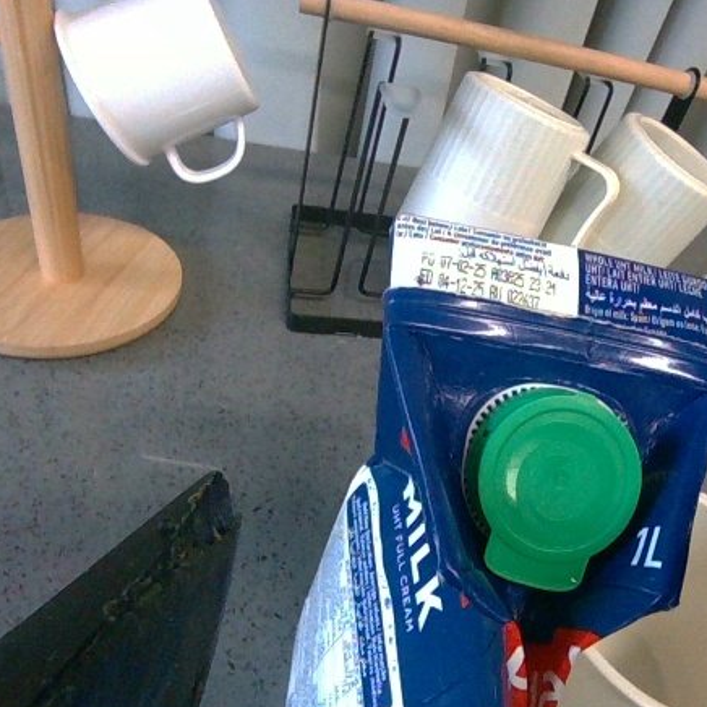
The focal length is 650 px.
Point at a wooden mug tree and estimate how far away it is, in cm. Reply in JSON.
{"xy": [46, 188], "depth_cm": 32.5}
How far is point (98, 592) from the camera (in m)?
0.071
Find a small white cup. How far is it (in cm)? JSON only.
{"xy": [158, 70], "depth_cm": 28.8}
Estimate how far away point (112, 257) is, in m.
0.389
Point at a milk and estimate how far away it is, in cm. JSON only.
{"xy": [548, 368], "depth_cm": 11.3}
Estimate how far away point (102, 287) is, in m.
0.367
